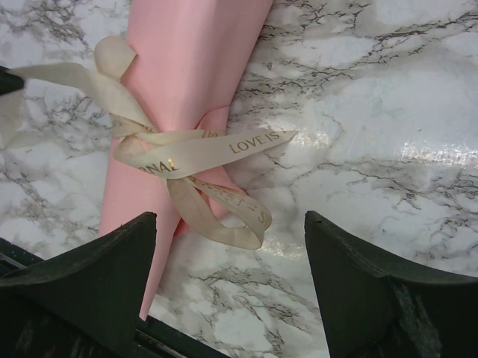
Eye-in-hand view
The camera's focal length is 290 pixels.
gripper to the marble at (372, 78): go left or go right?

right

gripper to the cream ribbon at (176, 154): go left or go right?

left

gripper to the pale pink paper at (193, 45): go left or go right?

left

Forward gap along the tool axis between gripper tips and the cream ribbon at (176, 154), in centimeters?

6.4

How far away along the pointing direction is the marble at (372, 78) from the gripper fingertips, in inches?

4.9

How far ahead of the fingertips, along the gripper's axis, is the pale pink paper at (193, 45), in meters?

0.123

